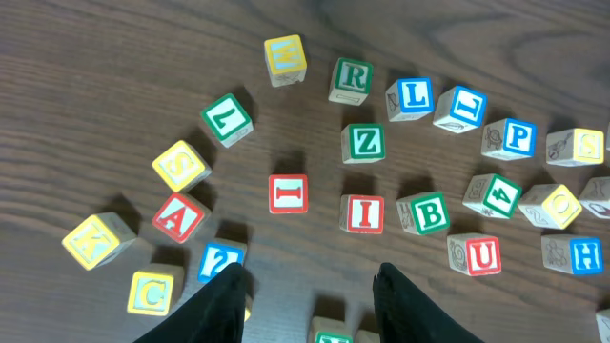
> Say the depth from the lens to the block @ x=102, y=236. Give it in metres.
0.23 metres
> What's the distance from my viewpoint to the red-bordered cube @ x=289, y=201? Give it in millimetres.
245 millimetres
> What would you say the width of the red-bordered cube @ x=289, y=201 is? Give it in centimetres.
3 centimetres
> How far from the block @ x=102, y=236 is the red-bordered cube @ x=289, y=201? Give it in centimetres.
14 centimetres
